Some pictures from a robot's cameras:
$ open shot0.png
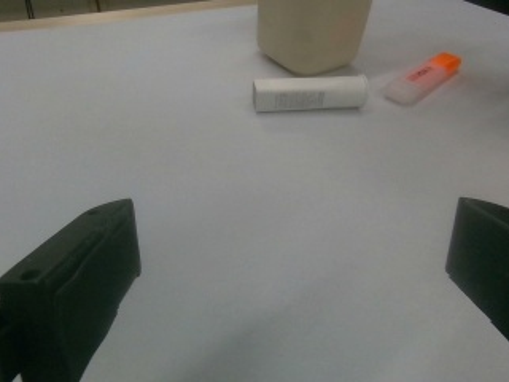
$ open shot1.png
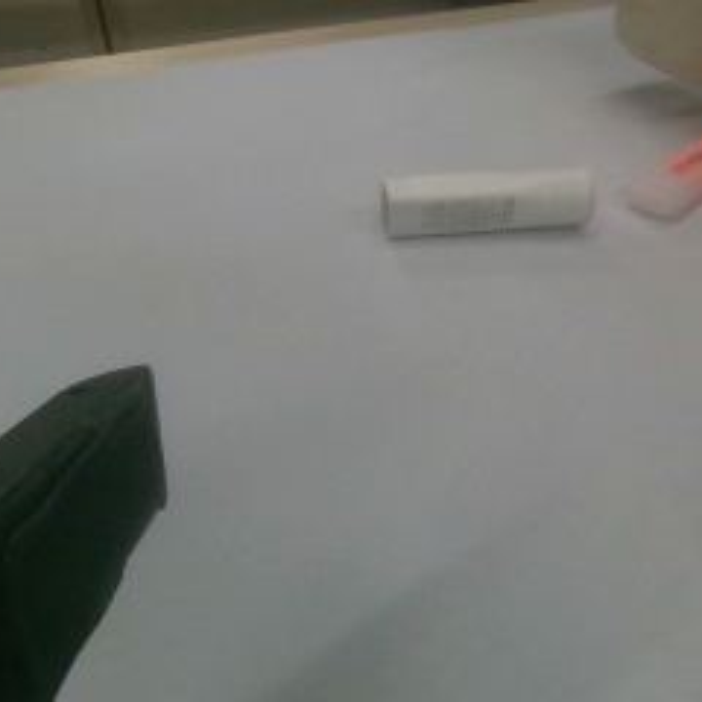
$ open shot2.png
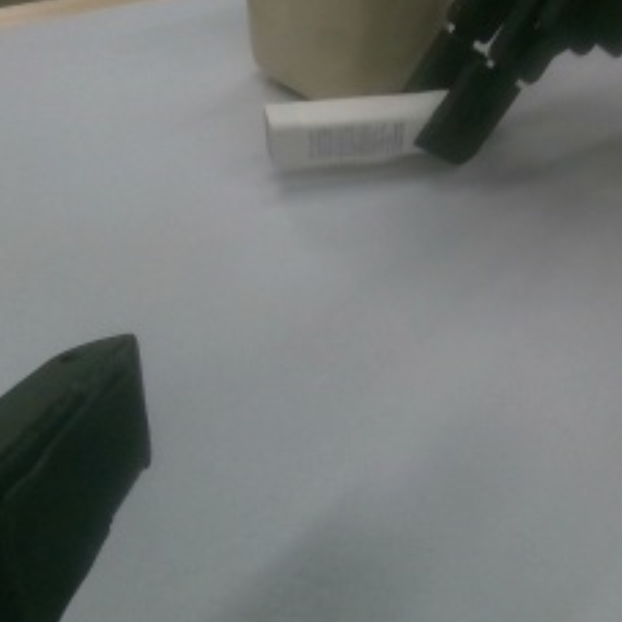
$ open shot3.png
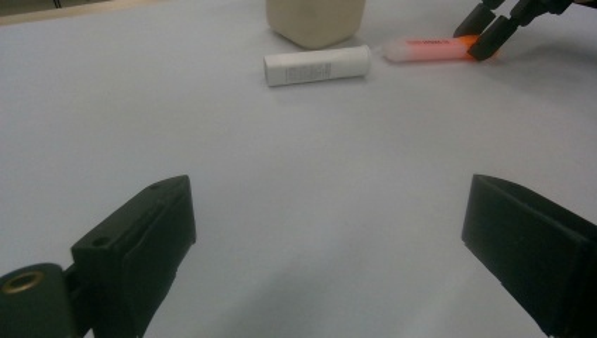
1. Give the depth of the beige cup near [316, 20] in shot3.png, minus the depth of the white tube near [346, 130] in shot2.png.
4.1cm
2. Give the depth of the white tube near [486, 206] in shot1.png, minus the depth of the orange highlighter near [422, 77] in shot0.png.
-4.3cm
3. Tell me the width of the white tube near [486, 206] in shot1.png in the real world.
2.4cm
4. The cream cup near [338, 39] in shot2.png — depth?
25.5cm
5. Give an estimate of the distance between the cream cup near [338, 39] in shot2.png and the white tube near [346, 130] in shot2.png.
5.2cm
